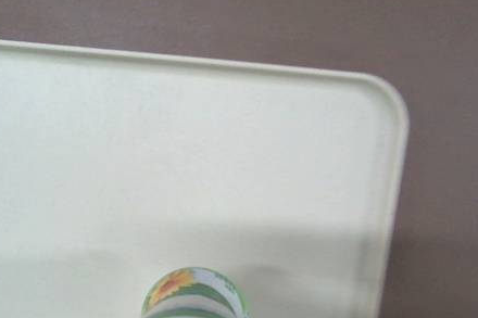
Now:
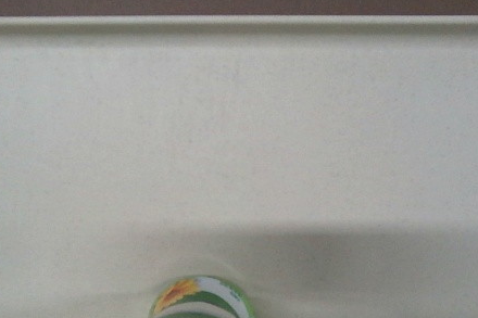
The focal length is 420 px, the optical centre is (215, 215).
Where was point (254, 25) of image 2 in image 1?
[193, 62]
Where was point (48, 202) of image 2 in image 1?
[43, 170]
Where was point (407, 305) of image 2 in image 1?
[285, 261]
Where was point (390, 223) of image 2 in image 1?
[276, 204]
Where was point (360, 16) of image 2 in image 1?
[263, 63]
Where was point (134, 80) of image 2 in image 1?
[108, 92]
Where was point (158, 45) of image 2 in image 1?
[126, 68]
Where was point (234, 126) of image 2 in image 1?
[175, 129]
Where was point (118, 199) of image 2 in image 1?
[92, 172]
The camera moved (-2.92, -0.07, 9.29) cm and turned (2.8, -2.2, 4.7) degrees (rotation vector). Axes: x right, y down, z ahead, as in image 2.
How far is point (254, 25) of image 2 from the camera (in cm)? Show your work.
Same point in image 1: (193, 62)
Lens distortion: small
Corrected for the turn = (193, 62) rotated by (-2.8, 2.2, -4.7) degrees = (198, 87)
Parallax in y = 87 - 25 = 62 px
Pixels from centre = 87 - 215 = -128 px
Depth = (focal length · move down - pixels from centre · move ahead) / parallax = (420 · (-0.07) - (-128) · 9.29) / 62 = (-29.4 - (-1189.12)) / 62 = 1159.72 / 62 = 18.7 cm
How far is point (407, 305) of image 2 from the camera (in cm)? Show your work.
Same point in image 1: (285, 261)
Lens distortion: small
Corrected for the turn = (285, 261) rotated by (-2.8, 2.2, -4.7) degrees = (307, 276)
Parallax in x = 307 - 407 = -100 px
Pixels from centre = 307 - 215 = 92 px
Depth = (focal length · move right - pixels from centre · move ahead) / parallax = (420 · (-2.92) - 92 · 9.29) / (-100) = (-1226.4 - 854.68) / (-100) = -2081.08 / (-100) = 20.8 cm
